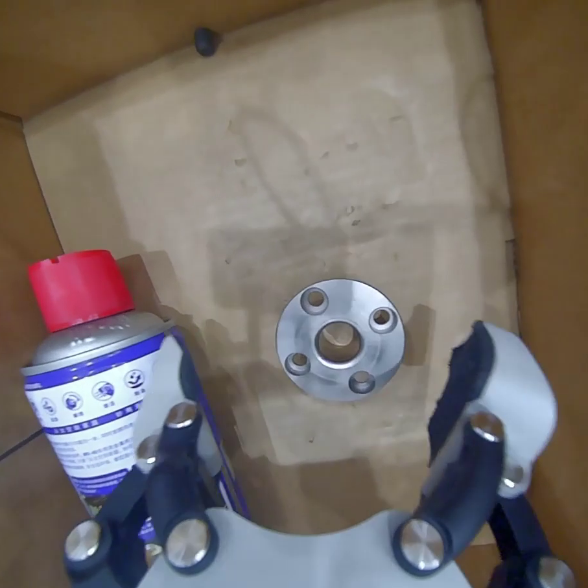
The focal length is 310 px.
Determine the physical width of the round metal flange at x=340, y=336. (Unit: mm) Something like 61 millimeters.
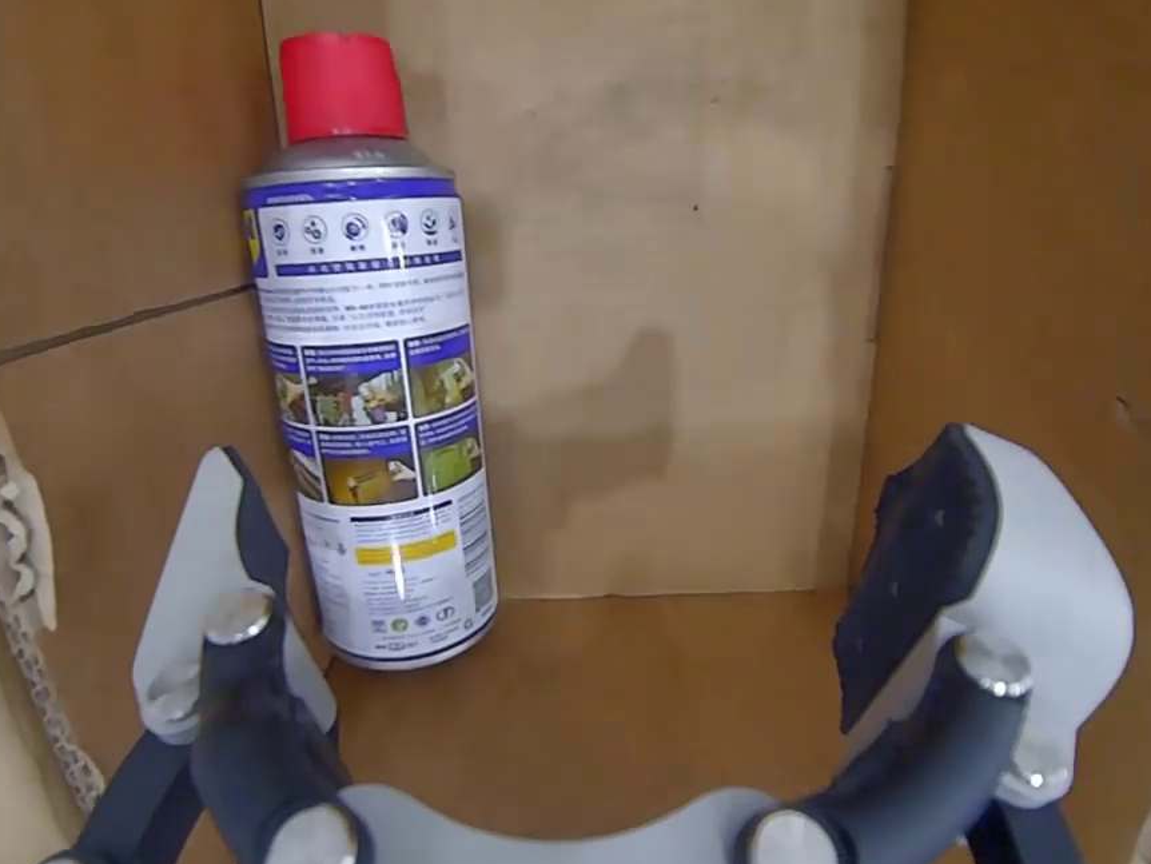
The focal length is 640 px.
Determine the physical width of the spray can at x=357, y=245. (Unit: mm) Something like 58 millimeters.
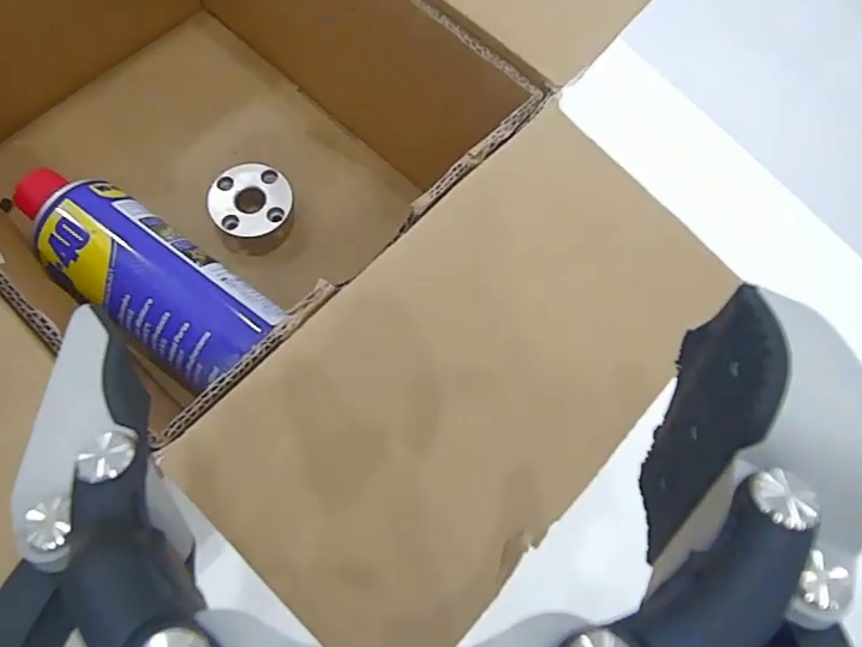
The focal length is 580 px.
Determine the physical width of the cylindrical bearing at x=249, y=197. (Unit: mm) Something like 57 millimeters.
